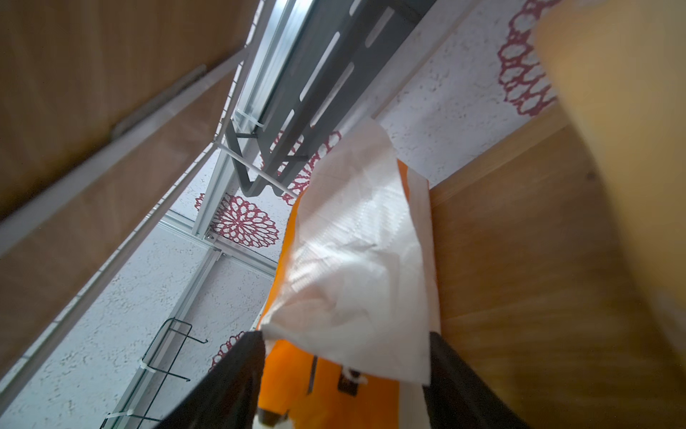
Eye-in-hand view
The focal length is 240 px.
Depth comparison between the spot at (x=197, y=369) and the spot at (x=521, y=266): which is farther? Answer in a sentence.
Comparing how far the spot at (x=197, y=369) and the spot at (x=521, y=266) are from the camera, the farther is the spot at (x=197, y=369).
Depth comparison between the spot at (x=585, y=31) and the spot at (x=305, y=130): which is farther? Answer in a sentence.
Comparing how far the spot at (x=585, y=31) and the spot at (x=305, y=130) are from the camera, the farther is the spot at (x=305, y=130).
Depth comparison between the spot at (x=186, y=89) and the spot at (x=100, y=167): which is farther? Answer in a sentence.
Comparing how far the spot at (x=186, y=89) and the spot at (x=100, y=167) are from the camera, the farther is the spot at (x=186, y=89).
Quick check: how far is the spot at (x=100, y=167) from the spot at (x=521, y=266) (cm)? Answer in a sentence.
Between the spot at (x=100, y=167) and the spot at (x=521, y=266), the distance is 16.8 cm.
